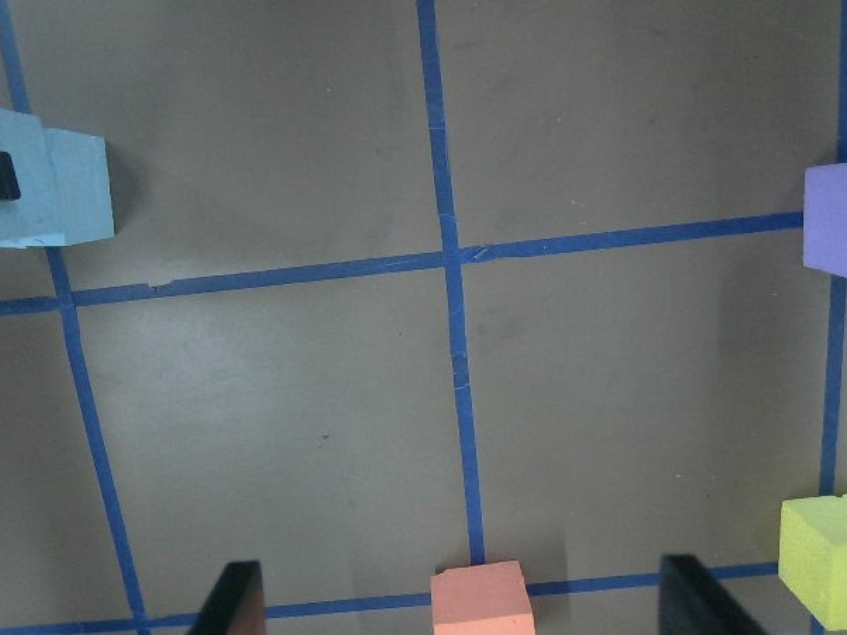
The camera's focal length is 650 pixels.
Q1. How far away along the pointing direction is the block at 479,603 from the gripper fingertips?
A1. 0.236 metres

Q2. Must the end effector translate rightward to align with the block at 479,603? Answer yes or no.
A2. Yes

